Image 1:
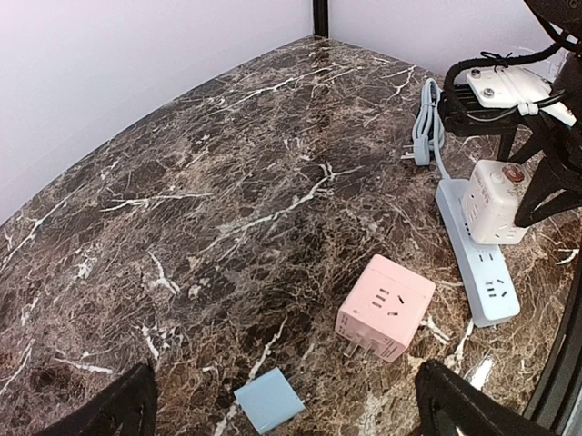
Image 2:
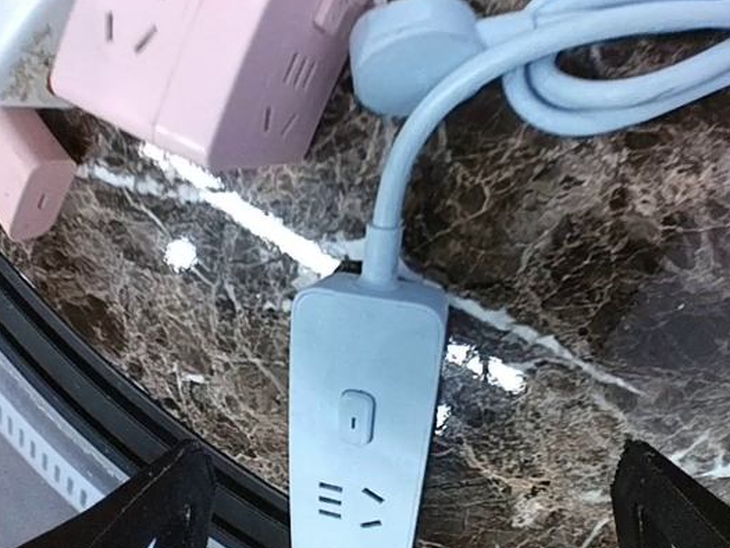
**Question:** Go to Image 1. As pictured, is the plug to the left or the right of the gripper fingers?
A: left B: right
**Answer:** B

